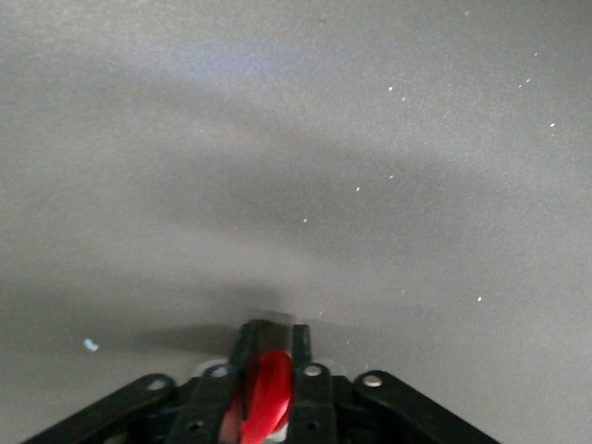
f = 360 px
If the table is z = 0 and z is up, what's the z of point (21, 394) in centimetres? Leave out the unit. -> 0.0
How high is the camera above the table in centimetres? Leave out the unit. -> 14.0
